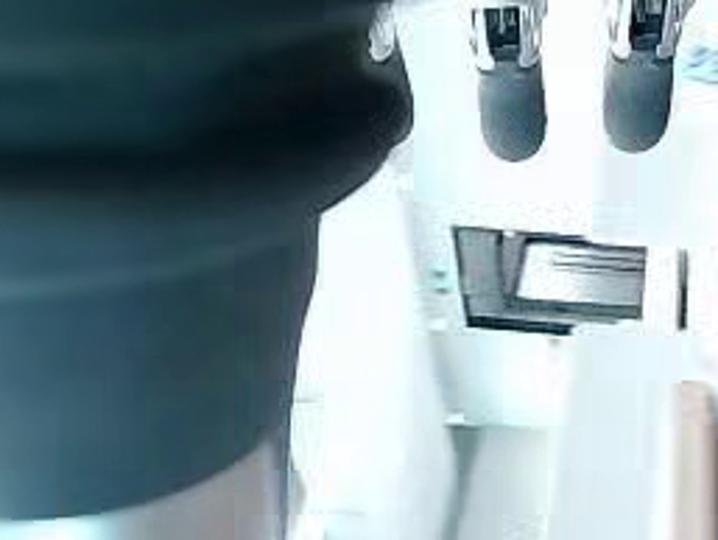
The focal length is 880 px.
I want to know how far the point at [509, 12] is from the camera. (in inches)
About 6.2 inches.

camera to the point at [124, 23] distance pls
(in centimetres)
About 5.4 centimetres.

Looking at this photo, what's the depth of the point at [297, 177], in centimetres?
About 6.5 centimetres.

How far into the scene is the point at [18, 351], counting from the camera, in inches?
About 2.6 inches.

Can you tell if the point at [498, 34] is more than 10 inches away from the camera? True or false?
False.

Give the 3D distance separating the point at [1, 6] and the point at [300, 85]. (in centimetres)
About 1.9 centimetres.

